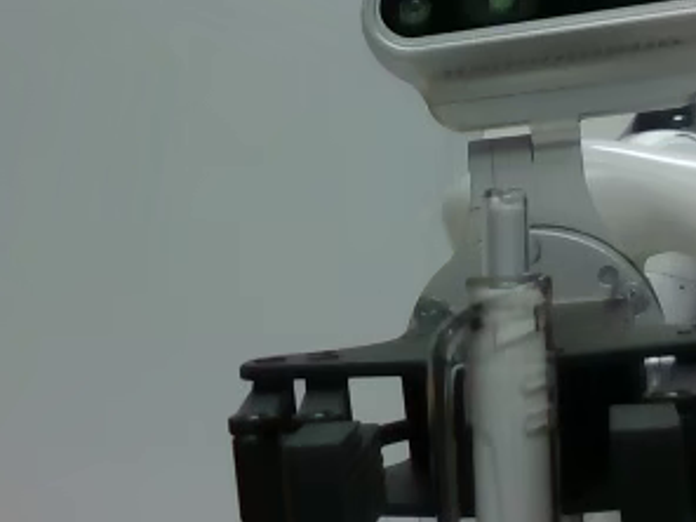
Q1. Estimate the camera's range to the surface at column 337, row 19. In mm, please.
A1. 772 mm

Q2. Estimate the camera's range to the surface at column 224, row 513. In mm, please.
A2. 786 mm

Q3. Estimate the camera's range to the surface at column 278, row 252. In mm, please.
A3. 778 mm

